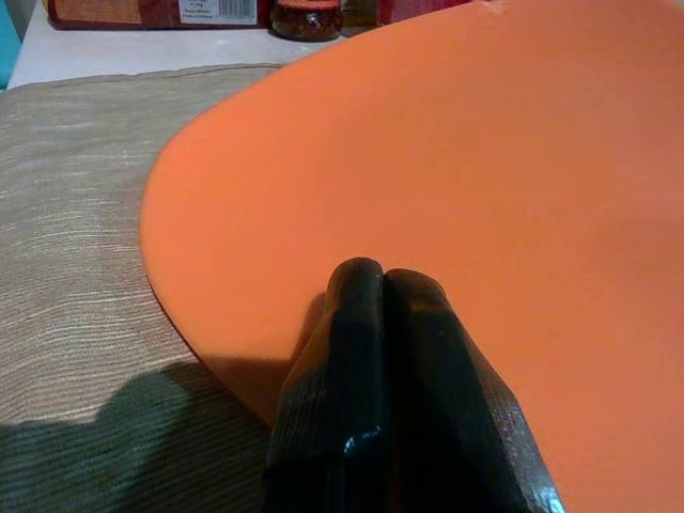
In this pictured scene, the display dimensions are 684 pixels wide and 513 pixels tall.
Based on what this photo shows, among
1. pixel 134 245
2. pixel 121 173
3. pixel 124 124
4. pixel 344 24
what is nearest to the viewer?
pixel 134 245

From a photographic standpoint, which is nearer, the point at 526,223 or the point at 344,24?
the point at 526,223

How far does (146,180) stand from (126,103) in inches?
3.84

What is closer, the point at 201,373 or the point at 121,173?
the point at 201,373

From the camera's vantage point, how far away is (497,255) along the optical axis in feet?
0.41

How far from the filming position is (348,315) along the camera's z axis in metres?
0.08

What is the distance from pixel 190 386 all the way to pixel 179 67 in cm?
25.6

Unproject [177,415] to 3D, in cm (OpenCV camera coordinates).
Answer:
(-3.8, 3.6, 9.7)

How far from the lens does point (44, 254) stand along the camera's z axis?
0.13 m

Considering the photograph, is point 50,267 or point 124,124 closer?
point 50,267

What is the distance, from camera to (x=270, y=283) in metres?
0.12

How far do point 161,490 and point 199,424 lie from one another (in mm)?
14

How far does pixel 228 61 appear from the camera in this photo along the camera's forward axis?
1.012 feet

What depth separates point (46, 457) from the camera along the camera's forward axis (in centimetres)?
8.8

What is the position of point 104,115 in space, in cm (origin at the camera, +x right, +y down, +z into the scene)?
(-12.2, -6.9, 21.5)

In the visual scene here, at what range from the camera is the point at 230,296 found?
0.12m

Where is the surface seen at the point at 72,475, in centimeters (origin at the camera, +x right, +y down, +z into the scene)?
(-5.5, 4.4, 8.6)

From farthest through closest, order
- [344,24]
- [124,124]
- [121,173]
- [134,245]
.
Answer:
[344,24] → [124,124] → [121,173] → [134,245]

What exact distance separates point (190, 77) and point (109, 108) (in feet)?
0.20

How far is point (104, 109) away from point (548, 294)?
224 mm

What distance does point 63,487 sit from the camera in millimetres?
84

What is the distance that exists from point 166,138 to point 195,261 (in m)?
0.10

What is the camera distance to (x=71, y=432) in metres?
0.09
